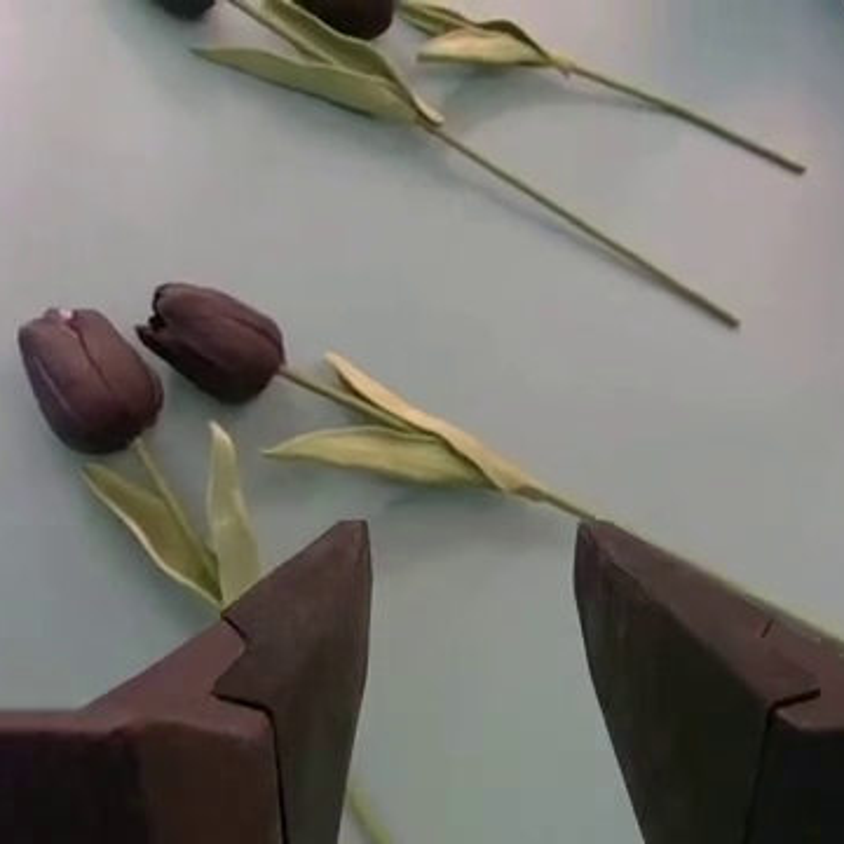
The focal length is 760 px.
Input: Where should a robot be, right or left of the stem @ 666,280, to push it away from the side edge of the picture it's nearest?
Output: right
Input: For a narrow frame that holds only half the photo, left or right, which half should go in so the stem @ 666,280 is excluded?
Output: left
Input: In a camera coordinate system whose z axis points into the scene, would the pale leaf @ 233,540 sit at a lower z than the stem @ 666,280?
Output: yes
Input: Would turning the camera to the right make the pale leaf @ 233,540 drift toward the edge of the frame?
Output: yes
